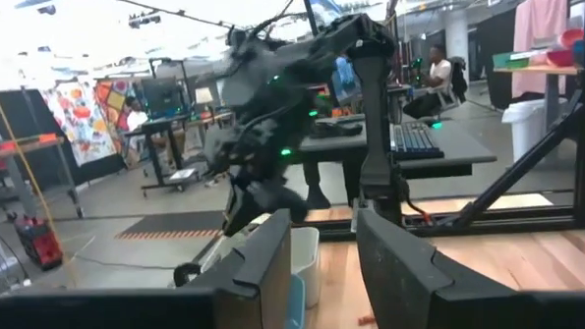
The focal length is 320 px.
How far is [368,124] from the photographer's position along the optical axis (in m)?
0.625

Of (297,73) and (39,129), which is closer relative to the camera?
(297,73)

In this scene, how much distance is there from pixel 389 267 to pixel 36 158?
15.456 ft

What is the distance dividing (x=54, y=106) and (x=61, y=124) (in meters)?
0.268

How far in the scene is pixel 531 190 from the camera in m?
2.504

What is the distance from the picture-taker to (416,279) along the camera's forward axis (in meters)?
0.063

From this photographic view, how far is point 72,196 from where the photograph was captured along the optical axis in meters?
4.052

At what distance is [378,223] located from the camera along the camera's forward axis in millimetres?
92

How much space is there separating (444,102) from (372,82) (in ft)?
11.732

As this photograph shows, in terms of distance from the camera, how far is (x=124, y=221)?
3.468 m

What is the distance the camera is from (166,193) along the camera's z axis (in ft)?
13.733

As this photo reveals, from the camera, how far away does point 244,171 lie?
393 millimetres

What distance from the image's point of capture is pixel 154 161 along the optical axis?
4.182 m

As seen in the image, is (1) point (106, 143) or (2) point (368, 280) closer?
(2) point (368, 280)

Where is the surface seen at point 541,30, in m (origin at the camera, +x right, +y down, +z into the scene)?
(2.609, -1.403, 3.290)

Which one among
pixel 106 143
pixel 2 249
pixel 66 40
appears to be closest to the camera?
pixel 2 249

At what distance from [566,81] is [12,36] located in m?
6.280

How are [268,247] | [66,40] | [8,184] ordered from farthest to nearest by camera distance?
[66,40] > [8,184] > [268,247]

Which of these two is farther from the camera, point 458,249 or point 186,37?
point 186,37

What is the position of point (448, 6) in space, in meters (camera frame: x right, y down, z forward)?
(2.258, -2.286, 4.555)

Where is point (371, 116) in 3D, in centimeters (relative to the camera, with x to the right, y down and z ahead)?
(15.3, -9.4, 61.9)

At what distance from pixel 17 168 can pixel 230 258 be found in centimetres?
433.5

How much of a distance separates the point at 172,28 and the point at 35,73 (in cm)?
199.3
